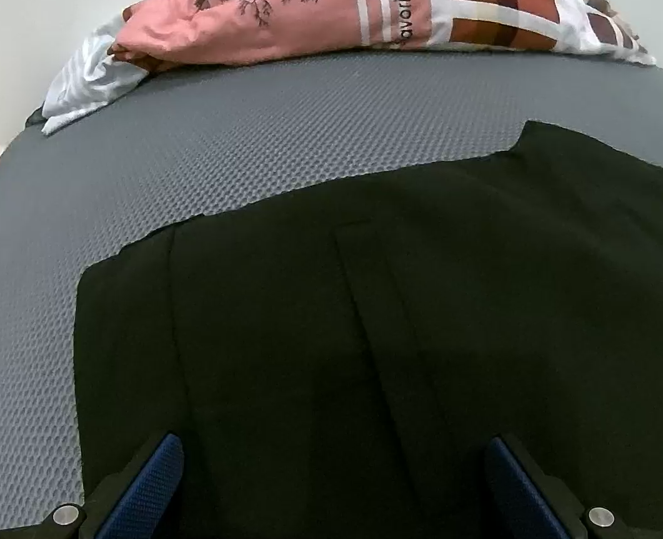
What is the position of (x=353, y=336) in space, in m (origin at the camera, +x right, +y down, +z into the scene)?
(0.007, 0.022, 0.125)

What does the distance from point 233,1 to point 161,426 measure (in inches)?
15.57

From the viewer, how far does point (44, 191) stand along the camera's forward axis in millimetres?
269

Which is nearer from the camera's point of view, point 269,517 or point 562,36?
point 269,517

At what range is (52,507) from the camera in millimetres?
112

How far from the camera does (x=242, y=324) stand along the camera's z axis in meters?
0.13

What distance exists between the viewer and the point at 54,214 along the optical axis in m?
0.24

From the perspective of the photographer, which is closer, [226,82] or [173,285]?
[173,285]

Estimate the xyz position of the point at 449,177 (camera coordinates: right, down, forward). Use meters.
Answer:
(0.054, -0.043, 0.169)

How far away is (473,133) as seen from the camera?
0.829 feet

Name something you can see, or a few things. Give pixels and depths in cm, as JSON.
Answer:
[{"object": "grey textured mat", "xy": [269, 152], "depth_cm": 25.0}, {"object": "patchwork-print quilt", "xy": [393, 2], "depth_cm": 31.7}]

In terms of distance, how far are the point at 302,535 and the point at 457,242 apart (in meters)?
0.12

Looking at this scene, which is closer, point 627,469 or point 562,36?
point 627,469

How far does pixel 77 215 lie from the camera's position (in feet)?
0.77

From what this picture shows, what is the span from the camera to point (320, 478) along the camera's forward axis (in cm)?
10.0

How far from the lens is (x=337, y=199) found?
0.16 meters

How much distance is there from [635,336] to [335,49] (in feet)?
1.25

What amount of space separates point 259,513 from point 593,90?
481 mm
